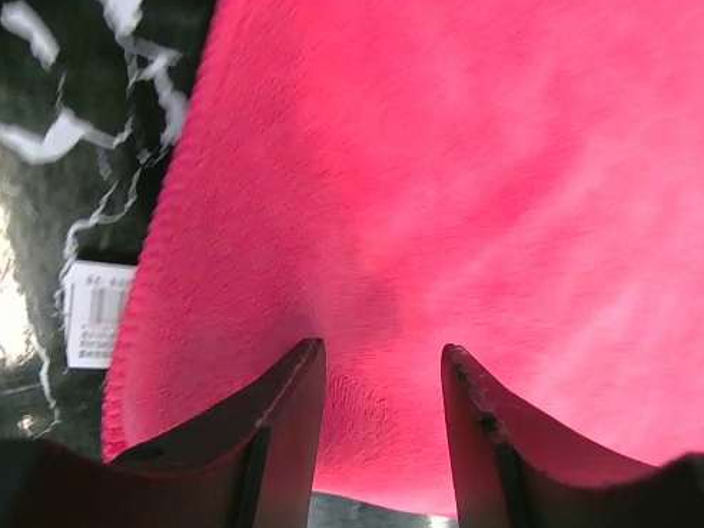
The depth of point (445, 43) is 6 inches.
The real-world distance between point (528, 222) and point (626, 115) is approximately 2 inches.
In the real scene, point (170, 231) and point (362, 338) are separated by 2 inches, point to point.
